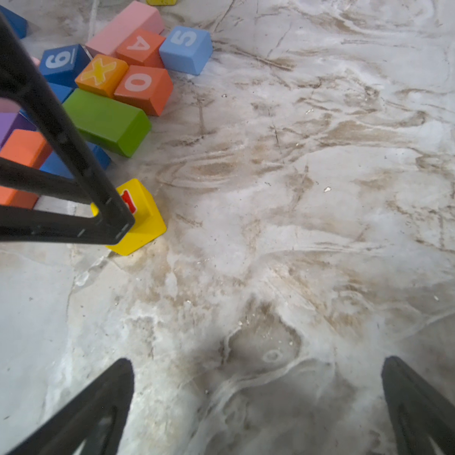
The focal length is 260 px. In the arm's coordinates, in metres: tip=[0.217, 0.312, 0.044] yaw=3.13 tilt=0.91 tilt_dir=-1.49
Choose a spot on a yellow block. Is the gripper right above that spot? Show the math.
Yellow block: pixel (148, 228)
Spot straight below the gripper: (266, 368)
Error right in the picture ~ -0.064 m
Error up in the picture ~ 0.063 m
Picture right, in the arm's axes = (cos(yaw), sin(yaw)) = (cos(3.13), sin(3.13)) = (-1.000, 0.012)
Picture up, in the arm's axes = (-sin(yaw), cos(yaw)) = (-0.012, -1.000)
Move = error right * picture right + error up * picture up = -0.064 * (-1.000, 0.012) + 0.063 * (-0.012, -1.000) = (0.063, -0.064) m
Goal = tip + move = (0.217, 0.312) + (0.063, -0.064) = (0.280, 0.248) m
Distance to move = sqrt(0.063**2 + (-0.064)**2) = 0.090 m
Lined up (within 0.02 m)? 0.090 >= 0.02, so no
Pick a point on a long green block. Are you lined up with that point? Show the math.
Long green block: pixel (116, 125)
Spot straight below the gripper: (266, 368)
Error right in the picture ~ -0.097 m
Error up in the picture ~ 0.131 m
Picture right, in the arm's axes = (cos(yaw), sin(yaw)) = (cos(3.13), sin(3.13)) = (-1.000, 0.012)
Picture up, in the arm's axes = (-sin(yaw), cos(yaw)) = (-0.012, -1.000)
Move = error right * picture right + error up * picture up = -0.097 * (-1.000, 0.012) + 0.131 * (-0.012, -1.000) = (0.095, -0.132) m
Goal = tip + move = (0.217, 0.312) + (0.095, -0.132) = (0.312, 0.180) m
Distance to move = sqrt(0.095**2 + (-0.132)**2) = 0.163 m
Lined up (within 0.02 m)? 0.163 >= 0.02, so no
